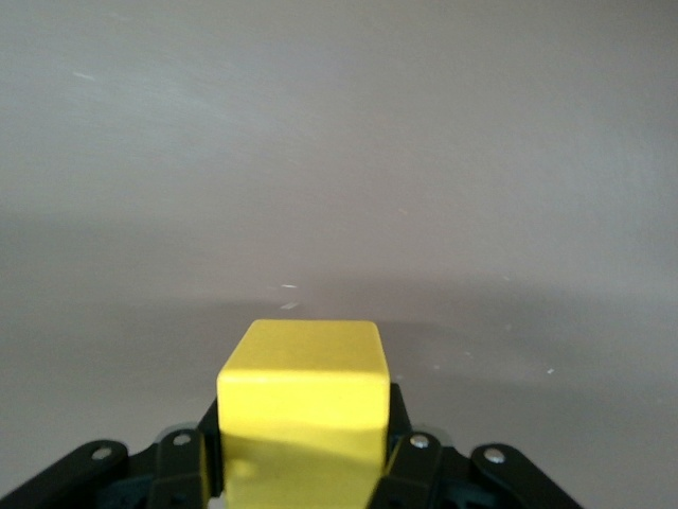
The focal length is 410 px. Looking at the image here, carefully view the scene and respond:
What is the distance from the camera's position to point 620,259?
21.4 cm

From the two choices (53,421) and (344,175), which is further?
(53,421)

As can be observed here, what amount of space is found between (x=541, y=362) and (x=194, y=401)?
193 mm

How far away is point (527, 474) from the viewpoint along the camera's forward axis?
0.099 metres

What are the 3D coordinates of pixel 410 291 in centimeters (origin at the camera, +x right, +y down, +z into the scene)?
(3.7, 1.9, 21.8)

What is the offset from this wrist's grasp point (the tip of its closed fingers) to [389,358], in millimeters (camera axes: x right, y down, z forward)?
(37, -4, 59)

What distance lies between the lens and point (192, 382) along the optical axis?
0.226 metres

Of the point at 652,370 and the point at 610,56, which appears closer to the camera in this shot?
the point at 610,56

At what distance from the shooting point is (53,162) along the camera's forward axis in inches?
8.29

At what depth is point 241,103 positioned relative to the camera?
0.675ft

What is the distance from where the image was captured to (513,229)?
0.699 feet

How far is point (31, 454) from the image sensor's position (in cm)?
23.3

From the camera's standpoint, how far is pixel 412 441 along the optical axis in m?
0.114

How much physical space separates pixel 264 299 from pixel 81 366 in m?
0.110

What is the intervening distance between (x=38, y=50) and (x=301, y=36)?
0.132 metres

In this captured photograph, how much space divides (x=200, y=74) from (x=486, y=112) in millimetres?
145

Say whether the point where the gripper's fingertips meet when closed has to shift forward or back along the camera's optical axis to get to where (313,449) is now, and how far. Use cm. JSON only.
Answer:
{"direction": "back", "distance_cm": 4.6}

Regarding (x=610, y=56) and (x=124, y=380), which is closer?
(x=610, y=56)

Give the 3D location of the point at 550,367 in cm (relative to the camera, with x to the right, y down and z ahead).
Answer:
(11.4, 6.1, 22.3)

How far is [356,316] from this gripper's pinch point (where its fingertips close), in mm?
65

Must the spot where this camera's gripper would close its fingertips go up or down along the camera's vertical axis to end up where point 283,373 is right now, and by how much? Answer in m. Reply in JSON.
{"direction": "up", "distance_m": 0.026}

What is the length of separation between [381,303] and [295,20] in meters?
0.149

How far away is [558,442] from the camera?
22.9 centimetres

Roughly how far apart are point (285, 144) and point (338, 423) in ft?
0.464

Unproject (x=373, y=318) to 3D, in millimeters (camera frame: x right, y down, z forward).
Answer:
(17, 33, 220)
